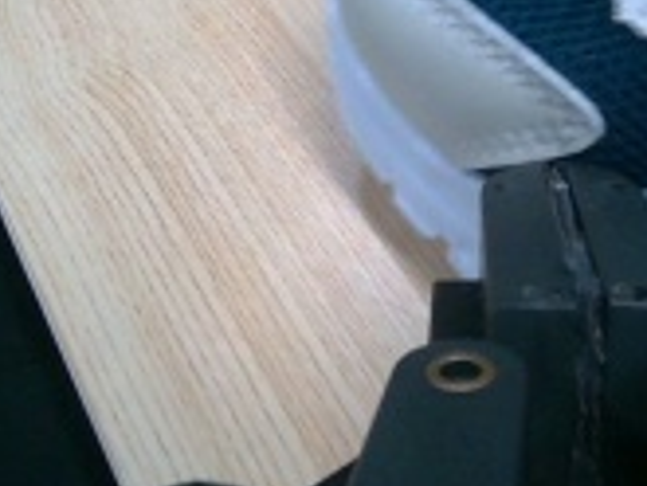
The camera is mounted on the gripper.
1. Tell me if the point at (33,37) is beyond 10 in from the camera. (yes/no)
no
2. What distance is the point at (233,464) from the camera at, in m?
0.131 m
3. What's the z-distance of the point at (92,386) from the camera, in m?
0.142 m
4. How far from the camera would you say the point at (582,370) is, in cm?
7.2 cm
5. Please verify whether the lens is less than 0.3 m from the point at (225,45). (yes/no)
yes
